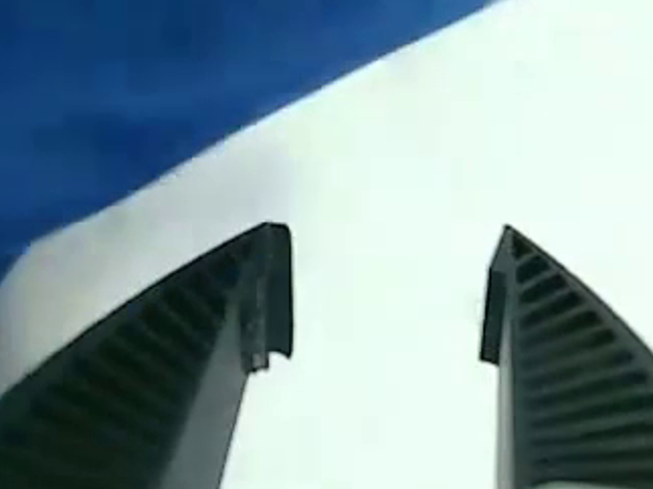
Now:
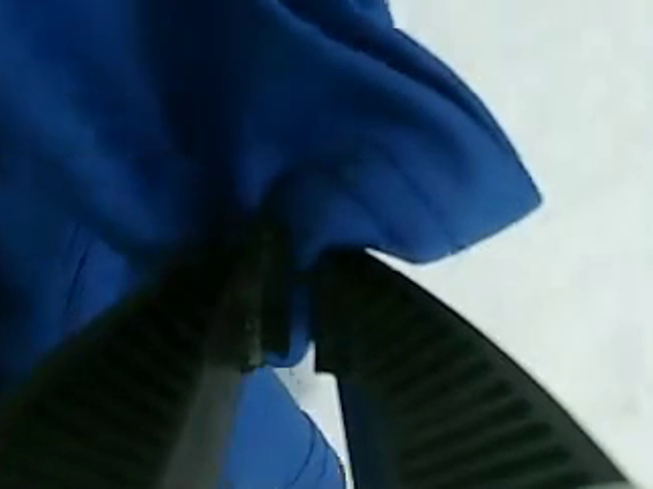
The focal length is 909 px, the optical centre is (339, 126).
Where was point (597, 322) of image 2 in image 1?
out of view
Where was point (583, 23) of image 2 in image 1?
hidden
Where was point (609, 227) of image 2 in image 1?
out of view
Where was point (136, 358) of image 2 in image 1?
on the gripper
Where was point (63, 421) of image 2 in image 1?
on the gripper
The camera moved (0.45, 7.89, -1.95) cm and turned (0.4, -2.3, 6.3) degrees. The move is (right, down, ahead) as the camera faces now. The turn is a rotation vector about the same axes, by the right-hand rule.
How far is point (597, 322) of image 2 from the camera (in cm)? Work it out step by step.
In image 1: out of view, so can't triangulate
Estimated depth: about 20.3 cm
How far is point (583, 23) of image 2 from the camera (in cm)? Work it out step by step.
In image 1: hidden, so can't triangulate
Estimated depth: about 19.0 cm
